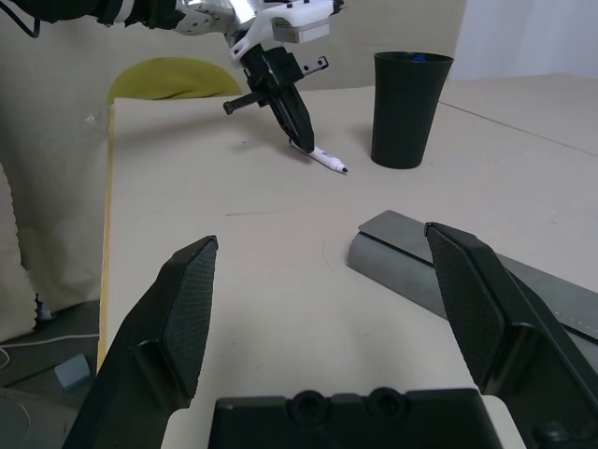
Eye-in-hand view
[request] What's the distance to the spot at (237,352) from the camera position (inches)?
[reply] Relative to the camera, the spot at (237,352) sits at a depth of 7.8 inches.
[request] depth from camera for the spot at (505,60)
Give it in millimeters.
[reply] The camera is separated from the spot at (505,60) by 1255 millimeters.
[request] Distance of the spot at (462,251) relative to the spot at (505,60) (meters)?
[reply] Going straight from the spot at (505,60) to the spot at (462,251) covers 1.457 meters.
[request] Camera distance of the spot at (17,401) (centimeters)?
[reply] The range from the camera to the spot at (17,401) is 29.9 centimeters.
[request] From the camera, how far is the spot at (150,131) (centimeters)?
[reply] Relative to the camera, the spot at (150,131) sits at a depth of 48.8 centimeters.
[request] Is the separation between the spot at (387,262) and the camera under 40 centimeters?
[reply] Yes.
